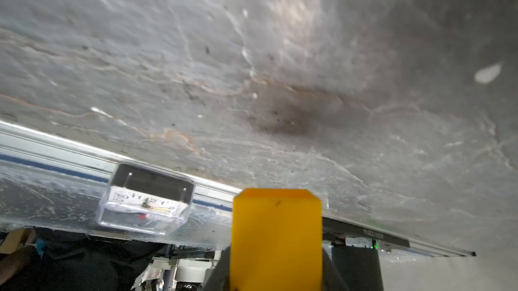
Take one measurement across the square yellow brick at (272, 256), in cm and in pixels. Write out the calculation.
True size ≈ 3.2 cm
Opposite edges: (230, 256), (321, 257)
Apparent size = √((321 − 230)² + (257 − 256)²) = 91 px
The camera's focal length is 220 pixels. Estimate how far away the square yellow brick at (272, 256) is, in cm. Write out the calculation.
Distance = focal length × true size ÷ apparent size = 220 × 3.2 ÷ 91 = 7.7 cm
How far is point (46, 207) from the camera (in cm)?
29.1
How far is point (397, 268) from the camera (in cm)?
54.9
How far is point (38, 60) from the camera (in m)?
0.08
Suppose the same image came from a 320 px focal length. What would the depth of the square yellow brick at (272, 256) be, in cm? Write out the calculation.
Distance = focal length × true size ÷ apparent size = 320 × 3.2 ÷ 91 = 11.3 cm
